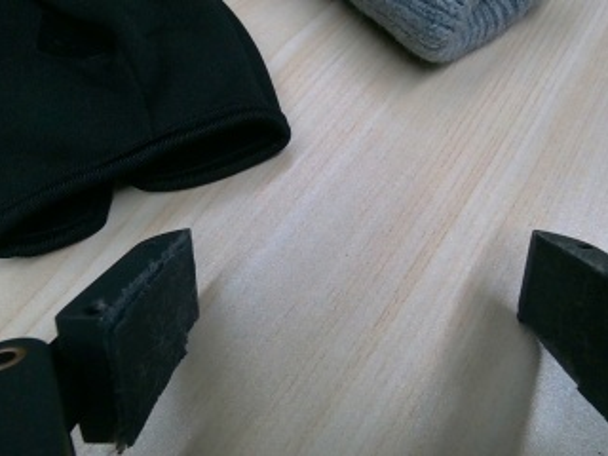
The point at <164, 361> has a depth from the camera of 0.08 m.
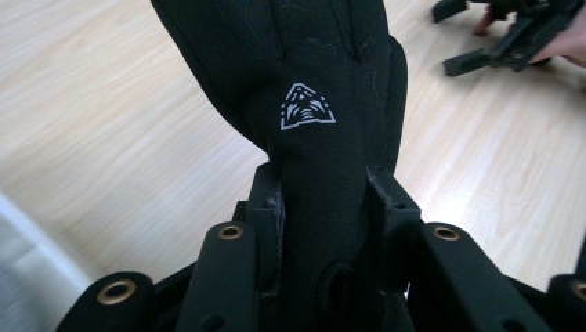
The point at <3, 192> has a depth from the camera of 0.22 m.
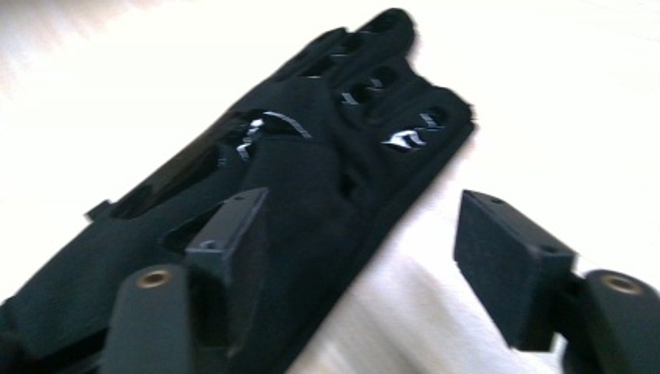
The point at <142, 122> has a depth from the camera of 0.17 m.
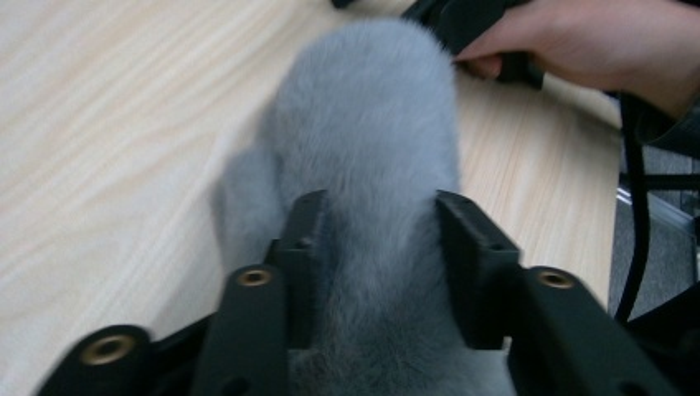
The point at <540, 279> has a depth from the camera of 0.07 m.
